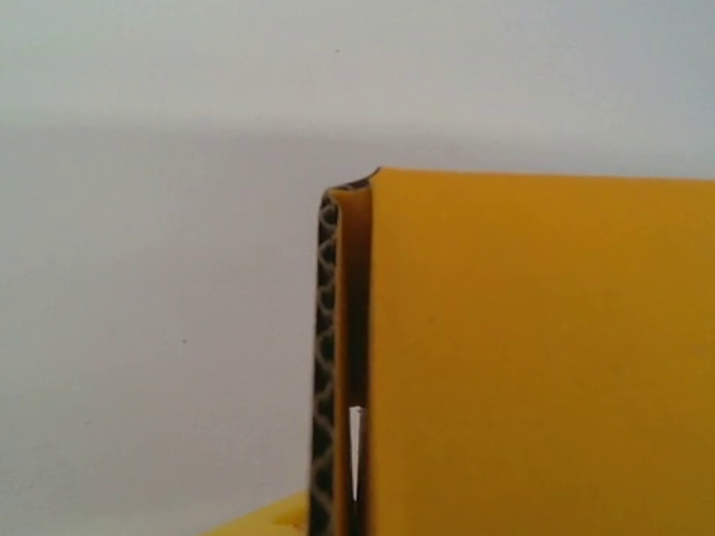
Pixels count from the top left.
[request] what is the distance from camera to the spot at pixel [127, 400] minus the distance to the spot at pixel [702, 243]
Give it in m. Reply in plain English.
[reply] My estimate is 0.125 m.
[request] From where the camera is, is the spot at pixel [179, 95] the more distant one compared to the spot at pixel [138, 535]? Answer yes or no.
[reply] yes
[request] How much farther than the spot at pixel [679, 234] is the spot at pixel [272, 135] from the camera? Give it in m. Reply in plain English.
[reply] The gap is 0.209 m.
[request] Quick one: depth of the spot at pixel [245, 221]? Give it in m. Reply in plain English.
[reply] It's 0.263 m away.
[request] Distance of the spot at pixel [179, 95] relative to the spot at pixel [702, 243]? Give it in m. Reply in plain English.
[reply] About 0.257 m, straight-line.
